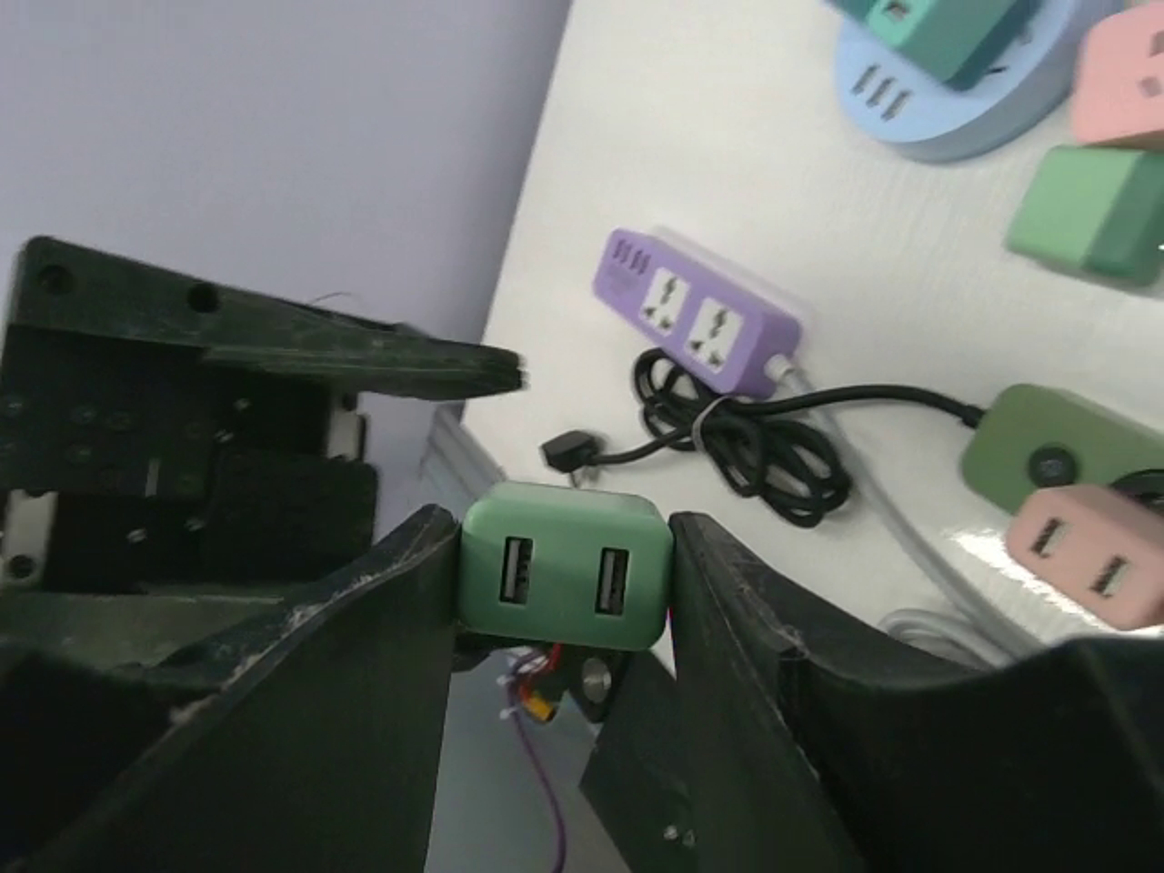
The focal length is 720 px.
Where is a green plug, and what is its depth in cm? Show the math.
Location: (564, 564)
Edge pixels: (461, 553), (669, 577)
Apparent size = sqrt((669 - 461)**2 + (577 - 553)**2) = 209 px
True size ~ 3.7 cm
Distance from the camera = focal length * true size / apparent size = 720 * 3.7 / 209 = 12.7 cm
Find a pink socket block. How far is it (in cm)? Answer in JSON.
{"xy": [1088, 541], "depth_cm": 19.6}
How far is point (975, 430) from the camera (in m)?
0.285
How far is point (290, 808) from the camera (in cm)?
6.4
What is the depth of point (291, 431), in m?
0.211
